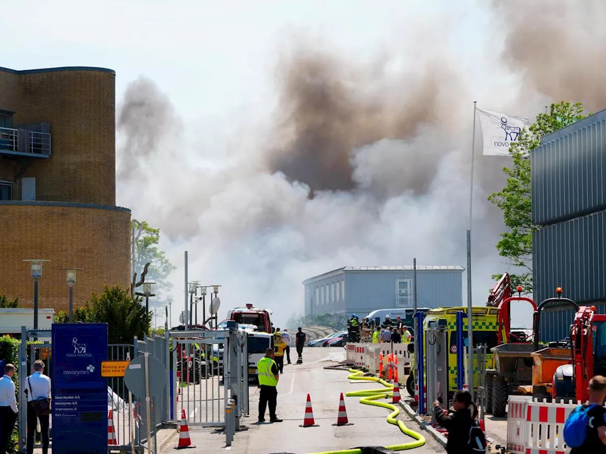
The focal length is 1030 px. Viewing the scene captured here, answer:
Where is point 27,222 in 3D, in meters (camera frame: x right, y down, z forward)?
(-13.70, -0.24, 51.39)

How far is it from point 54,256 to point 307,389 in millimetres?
21132

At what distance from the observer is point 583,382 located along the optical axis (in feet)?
60.8

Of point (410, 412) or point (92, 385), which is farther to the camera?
point (410, 412)

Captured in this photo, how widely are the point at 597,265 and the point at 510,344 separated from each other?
493 inches

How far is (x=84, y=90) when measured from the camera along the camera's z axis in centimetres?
5596

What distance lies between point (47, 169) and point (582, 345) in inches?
1684

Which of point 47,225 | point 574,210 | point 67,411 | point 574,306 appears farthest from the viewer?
point 47,225

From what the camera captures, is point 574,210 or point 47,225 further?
point 47,225

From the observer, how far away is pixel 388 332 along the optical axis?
1709 inches

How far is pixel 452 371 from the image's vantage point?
24.8 metres

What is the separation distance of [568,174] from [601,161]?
11.2ft

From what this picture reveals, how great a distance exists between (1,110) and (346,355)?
2281 cm

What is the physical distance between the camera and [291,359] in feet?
185

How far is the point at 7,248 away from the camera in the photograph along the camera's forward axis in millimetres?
50753

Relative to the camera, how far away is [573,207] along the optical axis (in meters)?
38.6

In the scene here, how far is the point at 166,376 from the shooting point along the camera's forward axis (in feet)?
52.2

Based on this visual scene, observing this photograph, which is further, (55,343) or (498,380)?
(498,380)

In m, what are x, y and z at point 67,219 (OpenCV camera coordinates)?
(-11.91, -0.38, 52.15)

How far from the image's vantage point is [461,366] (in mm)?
22108

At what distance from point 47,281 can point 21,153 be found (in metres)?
8.06

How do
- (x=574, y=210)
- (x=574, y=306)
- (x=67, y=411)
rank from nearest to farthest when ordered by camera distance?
(x=67, y=411)
(x=574, y=306)
(x=574, y=210)

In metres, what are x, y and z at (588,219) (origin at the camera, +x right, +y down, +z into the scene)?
(10.21, -0.29, 37.09)
